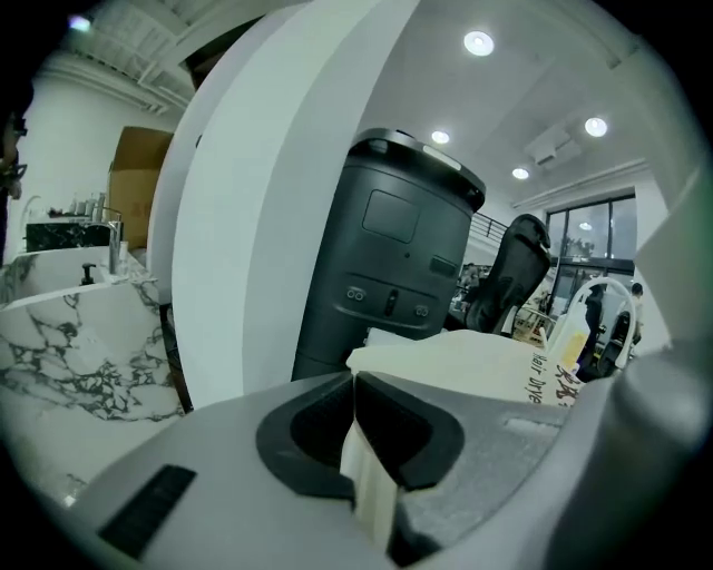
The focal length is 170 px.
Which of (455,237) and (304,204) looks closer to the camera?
(304,204)

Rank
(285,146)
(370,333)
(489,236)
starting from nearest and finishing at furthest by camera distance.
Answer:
(285,146) < (370,333) < (489,236)

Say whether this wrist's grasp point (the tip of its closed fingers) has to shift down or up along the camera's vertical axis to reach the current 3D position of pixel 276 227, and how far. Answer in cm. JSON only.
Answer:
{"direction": "up", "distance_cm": 13.9}

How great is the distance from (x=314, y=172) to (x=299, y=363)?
557 mm

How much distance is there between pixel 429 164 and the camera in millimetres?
396

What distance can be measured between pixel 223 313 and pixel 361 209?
415 millimetres

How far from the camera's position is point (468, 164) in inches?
153.34

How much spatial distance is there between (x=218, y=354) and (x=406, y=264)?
50.0 cm

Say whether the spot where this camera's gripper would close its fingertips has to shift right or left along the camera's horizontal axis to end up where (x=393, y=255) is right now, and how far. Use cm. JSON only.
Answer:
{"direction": "right", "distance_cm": 10.6}

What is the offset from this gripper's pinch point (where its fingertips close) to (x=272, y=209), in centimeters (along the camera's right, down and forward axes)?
(-11.7, -15.6, 8.9)

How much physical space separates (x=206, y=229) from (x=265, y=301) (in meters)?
0.143

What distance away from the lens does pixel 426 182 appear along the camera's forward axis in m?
0.441

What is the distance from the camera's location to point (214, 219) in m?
0.188

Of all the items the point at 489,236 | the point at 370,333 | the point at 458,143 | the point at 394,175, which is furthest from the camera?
the point at 489,236

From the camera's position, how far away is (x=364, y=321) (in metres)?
0.514

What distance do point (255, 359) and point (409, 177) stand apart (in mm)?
595

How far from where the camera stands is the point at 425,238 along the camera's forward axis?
1.584 feet

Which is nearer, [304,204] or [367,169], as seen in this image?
[304,204]

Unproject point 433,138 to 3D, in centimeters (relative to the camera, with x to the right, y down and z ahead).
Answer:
(223.9, -422.2, 359.1)

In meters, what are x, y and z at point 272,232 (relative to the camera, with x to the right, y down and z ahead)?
(-0.116, -0.078, 0.217)

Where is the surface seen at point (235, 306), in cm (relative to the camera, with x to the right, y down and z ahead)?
(-16.7, 2.8, 20.7)

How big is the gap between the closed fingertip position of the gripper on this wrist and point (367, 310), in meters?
0.401

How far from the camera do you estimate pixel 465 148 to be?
344.6cm

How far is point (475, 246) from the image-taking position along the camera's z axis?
4.747m

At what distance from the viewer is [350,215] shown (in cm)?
46.1

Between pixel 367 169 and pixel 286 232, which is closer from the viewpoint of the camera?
pixel 286 232

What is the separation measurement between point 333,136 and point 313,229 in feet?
0.650
